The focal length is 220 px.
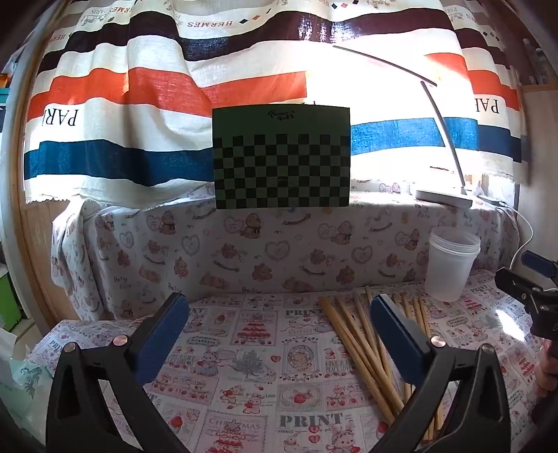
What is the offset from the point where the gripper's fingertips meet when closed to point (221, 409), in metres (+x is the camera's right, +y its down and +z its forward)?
(-0.049, 0.121, 0.006)

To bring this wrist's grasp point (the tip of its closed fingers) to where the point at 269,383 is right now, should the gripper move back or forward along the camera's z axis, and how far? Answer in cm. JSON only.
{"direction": "forward", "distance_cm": 4.0}

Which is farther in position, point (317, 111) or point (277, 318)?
point (277, 318)

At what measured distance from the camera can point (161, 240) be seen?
0.994 feet

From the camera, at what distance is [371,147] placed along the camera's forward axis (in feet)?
1.237

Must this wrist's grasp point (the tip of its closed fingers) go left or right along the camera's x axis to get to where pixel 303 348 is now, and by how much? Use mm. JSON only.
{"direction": "right", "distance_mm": 29}

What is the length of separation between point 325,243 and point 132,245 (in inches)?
12.58

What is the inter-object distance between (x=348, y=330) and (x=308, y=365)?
2.70 inches

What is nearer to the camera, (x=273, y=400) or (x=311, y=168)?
(x=273, y=400)

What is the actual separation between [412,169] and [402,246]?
0.652 ft

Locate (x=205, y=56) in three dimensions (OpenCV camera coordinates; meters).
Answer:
(-0.125, -0.307, 0.262)

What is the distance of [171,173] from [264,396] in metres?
0.330

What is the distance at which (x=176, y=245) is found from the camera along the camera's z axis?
0.306 m

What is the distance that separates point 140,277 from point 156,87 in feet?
1.056

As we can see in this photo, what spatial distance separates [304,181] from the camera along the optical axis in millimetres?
258

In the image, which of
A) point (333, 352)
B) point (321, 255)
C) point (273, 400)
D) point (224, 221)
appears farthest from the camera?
point (321, 255)

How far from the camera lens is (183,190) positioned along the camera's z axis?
0.330 metres

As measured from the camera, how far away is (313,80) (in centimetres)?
35.4

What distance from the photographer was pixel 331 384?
0.531 feet

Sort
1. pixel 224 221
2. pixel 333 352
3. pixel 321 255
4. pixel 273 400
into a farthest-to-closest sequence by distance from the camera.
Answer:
pixel 321 255 → pixel 224 221 → pixel 333 352 → pixel 273 400

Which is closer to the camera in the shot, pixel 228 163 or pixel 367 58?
pixel 228 163

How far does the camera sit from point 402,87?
1.021 feet

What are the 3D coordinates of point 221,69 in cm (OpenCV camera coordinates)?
(-9.1, -26.3, 26.1)

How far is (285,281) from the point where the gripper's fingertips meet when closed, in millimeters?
199

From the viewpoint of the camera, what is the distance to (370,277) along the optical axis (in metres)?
0.328

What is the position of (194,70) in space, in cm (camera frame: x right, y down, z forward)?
(-14.1, -27.5, 26.4)

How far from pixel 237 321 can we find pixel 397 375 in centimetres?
20.7
